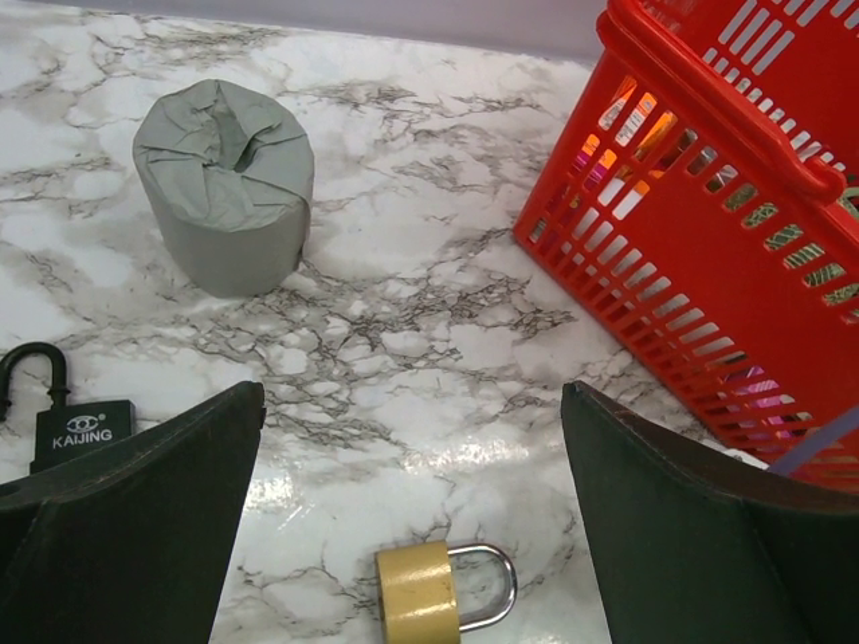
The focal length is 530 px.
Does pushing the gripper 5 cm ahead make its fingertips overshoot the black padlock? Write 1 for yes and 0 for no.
0
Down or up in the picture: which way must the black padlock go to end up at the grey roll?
Up.
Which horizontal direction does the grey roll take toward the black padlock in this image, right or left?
Left.
